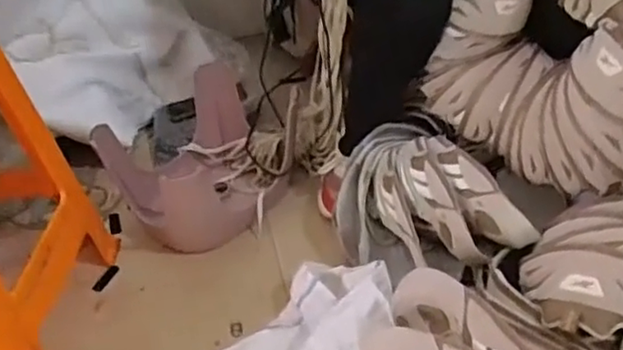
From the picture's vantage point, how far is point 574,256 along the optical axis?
2.363 feet

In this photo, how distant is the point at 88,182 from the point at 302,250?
1.453ft

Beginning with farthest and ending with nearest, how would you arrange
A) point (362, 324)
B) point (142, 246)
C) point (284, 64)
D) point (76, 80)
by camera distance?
point (284, 64)
point (76, 80)
point (142, 246)
point (362, 324)

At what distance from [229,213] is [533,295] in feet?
1.585

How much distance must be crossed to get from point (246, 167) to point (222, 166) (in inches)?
2.51

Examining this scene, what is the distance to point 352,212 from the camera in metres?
1.021

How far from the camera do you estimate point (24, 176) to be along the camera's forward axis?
4.020ft

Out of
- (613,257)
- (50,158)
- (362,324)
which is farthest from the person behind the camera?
(50,158)

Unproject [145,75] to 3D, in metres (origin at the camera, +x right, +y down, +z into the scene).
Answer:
(-0.345, -0.206, 1.361)

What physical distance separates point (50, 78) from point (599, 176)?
0.969 metres

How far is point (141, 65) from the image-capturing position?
1346 mm

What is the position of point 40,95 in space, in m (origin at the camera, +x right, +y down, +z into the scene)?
(-0.505, -0.148, 1.220)

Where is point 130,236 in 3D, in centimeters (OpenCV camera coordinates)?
(-31.1, 10.5, 112.2)

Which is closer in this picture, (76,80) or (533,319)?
(533,319)

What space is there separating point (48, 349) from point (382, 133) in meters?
0.586

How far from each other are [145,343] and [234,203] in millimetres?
250

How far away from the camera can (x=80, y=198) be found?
100.0 cm

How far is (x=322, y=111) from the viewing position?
115.7 cm

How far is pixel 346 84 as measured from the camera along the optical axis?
3.679ft

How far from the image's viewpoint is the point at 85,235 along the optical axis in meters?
0.998

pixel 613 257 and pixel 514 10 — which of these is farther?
pixel 514 10

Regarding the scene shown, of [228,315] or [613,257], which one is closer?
[613,257]

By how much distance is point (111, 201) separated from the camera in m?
1.191
